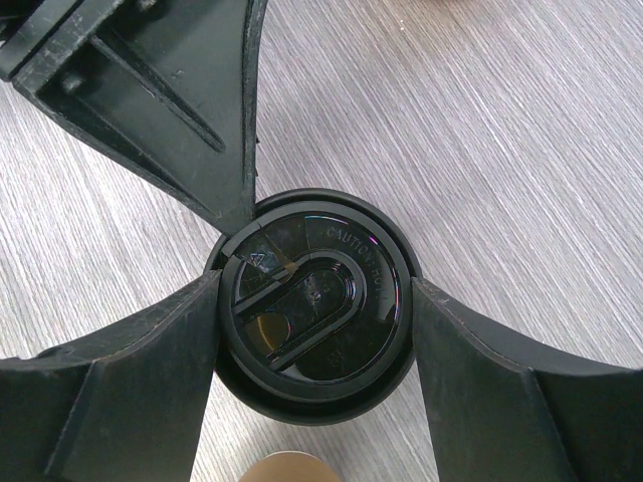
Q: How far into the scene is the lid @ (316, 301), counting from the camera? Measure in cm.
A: 14.0
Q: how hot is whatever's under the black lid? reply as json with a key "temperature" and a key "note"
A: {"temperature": null, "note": "can't tell the temperature from a photo"}
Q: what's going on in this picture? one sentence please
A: a close view from above of a round black lid with raised caution lettering, with dark gripper parts around it, over a grey streaky surface, and a bit of a tan rounded object at the bottom edge.
